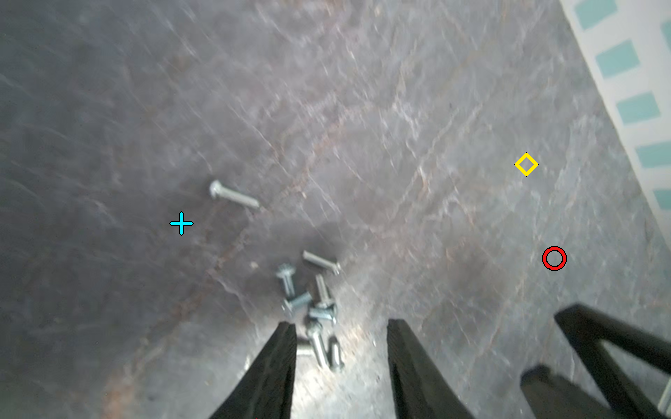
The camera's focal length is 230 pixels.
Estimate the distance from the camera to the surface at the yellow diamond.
20.0 centimetres
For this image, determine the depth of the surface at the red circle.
20.3 centimetres
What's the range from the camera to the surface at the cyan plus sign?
11.8 centimetres
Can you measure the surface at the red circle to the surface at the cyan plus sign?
28.2 centimetres
